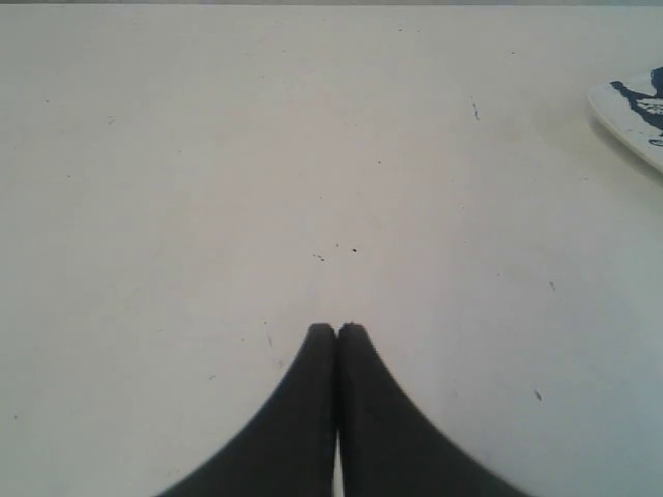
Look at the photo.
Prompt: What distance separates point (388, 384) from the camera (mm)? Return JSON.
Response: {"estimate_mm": 87}

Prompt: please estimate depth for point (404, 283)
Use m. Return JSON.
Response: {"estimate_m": 0.305}

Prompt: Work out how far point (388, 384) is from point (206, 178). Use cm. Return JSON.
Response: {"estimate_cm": 32.2}

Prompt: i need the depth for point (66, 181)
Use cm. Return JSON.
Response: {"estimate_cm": 38.5}

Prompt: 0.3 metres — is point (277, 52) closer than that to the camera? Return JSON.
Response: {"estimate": false}

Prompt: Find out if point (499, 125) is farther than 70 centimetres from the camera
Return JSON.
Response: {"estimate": false}

